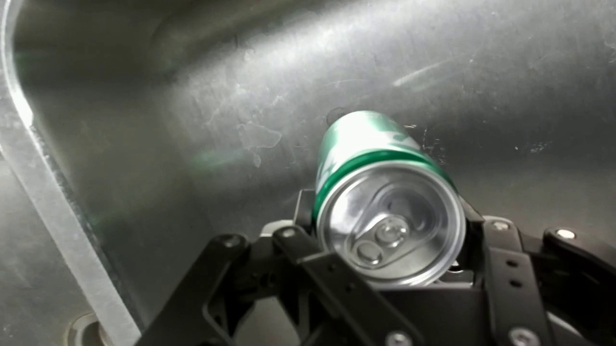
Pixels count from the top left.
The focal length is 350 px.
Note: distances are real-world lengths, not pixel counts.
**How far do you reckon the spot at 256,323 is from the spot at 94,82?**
~234 mm

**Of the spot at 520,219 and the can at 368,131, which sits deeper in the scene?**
The spot at 520,219

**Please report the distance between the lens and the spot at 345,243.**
~141 mm

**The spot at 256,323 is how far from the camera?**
~321 mm

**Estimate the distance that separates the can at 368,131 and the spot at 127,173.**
~154 mm

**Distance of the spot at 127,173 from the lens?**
~222 mm

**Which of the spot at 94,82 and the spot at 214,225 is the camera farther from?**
The spot at 214,225

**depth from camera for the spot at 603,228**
~251 mm

